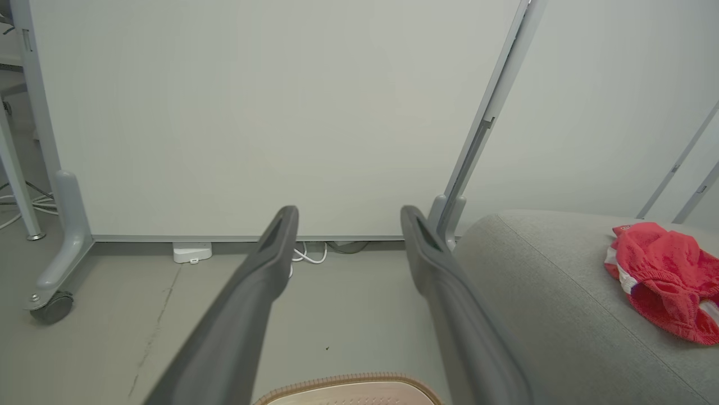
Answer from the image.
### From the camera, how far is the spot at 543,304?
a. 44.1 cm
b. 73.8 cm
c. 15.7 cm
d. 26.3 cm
a. 44.1 cm

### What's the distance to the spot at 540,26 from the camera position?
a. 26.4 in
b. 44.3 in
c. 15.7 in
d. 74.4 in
a. 26.4 in

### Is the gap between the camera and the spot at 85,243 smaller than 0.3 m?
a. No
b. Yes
a. No

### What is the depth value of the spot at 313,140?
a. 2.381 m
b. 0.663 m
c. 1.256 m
b. 0.663 m

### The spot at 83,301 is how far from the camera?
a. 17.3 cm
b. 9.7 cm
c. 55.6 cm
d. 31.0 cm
c. 55.6 cm

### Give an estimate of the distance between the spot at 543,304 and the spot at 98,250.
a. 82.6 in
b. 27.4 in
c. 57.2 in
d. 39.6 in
d. 39.6 in

